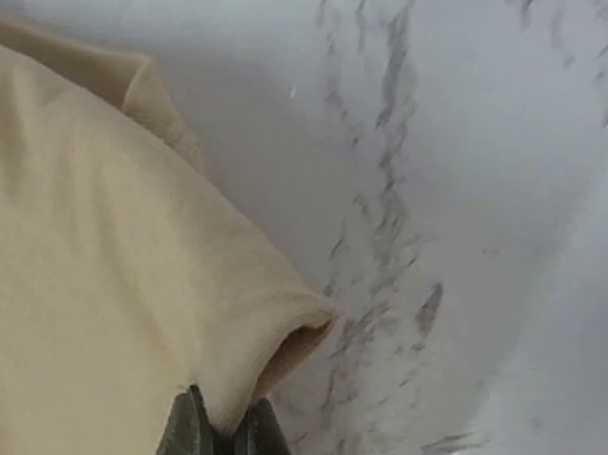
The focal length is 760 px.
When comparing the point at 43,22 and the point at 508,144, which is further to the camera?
the point at 43,22

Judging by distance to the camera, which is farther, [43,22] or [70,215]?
[43,22]

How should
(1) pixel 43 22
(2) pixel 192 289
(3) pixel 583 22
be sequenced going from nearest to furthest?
(2) pixel 192 289
(3) pixel 583 22
(1) pixel 43 22

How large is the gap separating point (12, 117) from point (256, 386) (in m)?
0.118

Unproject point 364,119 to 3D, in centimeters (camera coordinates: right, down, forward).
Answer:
(1.5, -2.8, 20.2)

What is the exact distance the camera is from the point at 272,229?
21.3 centimetres

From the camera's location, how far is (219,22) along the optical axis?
210 millimetres

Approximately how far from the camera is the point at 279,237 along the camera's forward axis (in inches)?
8.36

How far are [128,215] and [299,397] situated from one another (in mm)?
74

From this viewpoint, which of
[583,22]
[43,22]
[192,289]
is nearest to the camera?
[192,289]

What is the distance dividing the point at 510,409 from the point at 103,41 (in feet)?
0.500

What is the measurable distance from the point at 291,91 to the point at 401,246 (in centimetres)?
5.0

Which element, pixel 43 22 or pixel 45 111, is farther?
pixel 43 22

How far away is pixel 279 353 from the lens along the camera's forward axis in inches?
5.43

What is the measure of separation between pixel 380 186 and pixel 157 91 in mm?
65

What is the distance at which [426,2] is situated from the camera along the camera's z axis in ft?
0.638

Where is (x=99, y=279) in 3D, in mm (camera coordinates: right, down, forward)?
(-55, 14, 198)

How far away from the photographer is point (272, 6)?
206mm

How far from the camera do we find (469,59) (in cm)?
19.3

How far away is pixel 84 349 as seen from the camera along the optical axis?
0.208 metres

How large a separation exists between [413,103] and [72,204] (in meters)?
0.092

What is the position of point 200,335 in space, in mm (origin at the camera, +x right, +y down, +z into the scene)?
(-20, 21, 142)

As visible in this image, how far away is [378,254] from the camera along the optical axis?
205mm
